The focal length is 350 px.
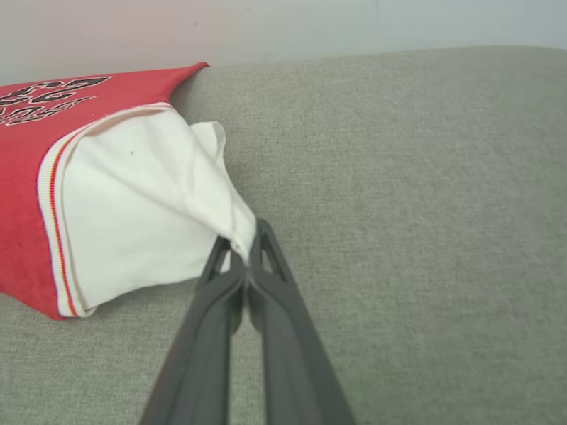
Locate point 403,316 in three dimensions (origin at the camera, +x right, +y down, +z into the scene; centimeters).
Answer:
(5.4, 4.8, 16.6)

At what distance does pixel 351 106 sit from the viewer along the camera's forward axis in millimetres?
261

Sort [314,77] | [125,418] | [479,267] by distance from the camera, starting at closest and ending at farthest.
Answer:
[125,418] → [479,267] → [314,77]

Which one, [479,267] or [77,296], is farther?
[479,267]

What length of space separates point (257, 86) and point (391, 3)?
10.45 inches

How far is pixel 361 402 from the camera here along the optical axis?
0.14 meters

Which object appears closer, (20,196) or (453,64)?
(20,196)

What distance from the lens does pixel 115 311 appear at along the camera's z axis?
0.16 m

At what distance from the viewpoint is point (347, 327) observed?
162mm

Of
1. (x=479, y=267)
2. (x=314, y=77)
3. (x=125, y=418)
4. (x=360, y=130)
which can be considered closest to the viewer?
(x=125, y=418)

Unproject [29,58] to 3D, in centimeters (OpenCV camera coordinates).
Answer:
(-37.2, -22.8, 46.1)

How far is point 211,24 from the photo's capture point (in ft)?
1.46

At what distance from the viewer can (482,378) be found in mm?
152

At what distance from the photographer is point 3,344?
153 mm

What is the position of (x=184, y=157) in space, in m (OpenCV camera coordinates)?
(-0.040, -0.023, 0.138)

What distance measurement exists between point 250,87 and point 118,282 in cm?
19.8

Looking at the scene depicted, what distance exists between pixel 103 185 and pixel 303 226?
0.10 metres

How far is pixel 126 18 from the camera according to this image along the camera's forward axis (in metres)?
0.43

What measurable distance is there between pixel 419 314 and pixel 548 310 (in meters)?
0.06

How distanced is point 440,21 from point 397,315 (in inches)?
17.23

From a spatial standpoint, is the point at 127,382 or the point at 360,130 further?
the point at 360,130

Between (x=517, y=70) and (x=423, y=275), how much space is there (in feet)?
0.72

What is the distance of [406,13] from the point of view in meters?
0.45
